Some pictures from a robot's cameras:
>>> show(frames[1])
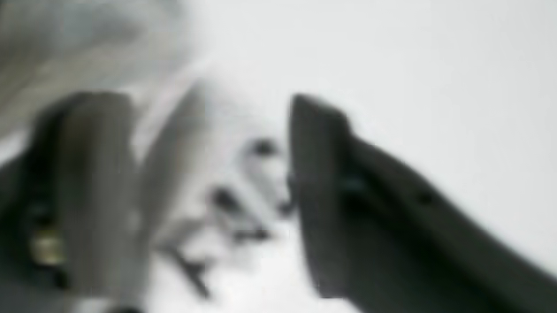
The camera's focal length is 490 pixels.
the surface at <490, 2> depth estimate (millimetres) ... 260
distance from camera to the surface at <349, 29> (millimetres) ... 244
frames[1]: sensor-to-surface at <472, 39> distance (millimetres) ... 252
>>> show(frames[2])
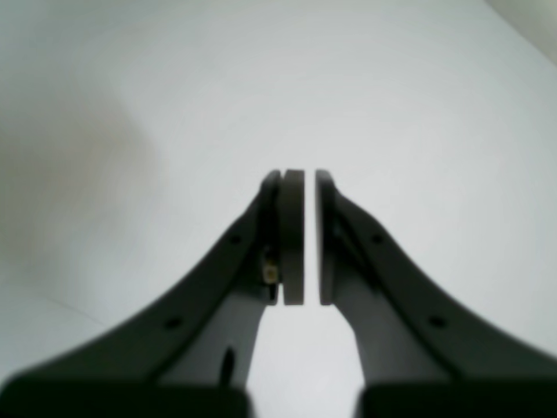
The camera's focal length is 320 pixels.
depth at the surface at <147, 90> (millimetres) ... 272
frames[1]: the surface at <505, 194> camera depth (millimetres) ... 233
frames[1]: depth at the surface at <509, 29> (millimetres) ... 257
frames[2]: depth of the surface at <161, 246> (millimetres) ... 244
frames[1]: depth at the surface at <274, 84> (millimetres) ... 230
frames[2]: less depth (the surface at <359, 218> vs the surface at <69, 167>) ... surface at <359, 218>
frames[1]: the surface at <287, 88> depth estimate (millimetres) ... 230
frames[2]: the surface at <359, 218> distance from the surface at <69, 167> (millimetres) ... 233
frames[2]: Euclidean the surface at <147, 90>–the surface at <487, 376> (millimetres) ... 293
